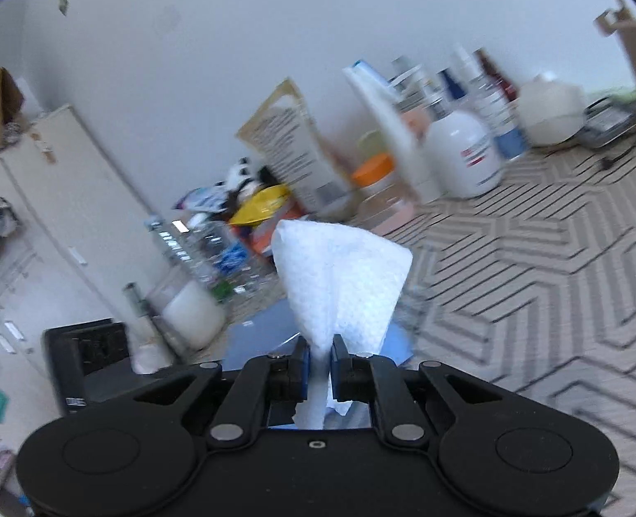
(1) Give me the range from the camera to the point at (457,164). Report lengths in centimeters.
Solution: Its depth is about 27 cm.
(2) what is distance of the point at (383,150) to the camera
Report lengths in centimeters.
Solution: The camera is 44 cm from the point at (383,150).
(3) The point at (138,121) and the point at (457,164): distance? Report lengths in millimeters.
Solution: Roughly 900 mm.
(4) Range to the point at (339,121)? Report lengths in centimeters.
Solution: Close to 50 cm.
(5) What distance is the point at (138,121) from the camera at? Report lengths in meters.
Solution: I'd say 0.76 m.
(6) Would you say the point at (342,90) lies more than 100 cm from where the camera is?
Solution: No
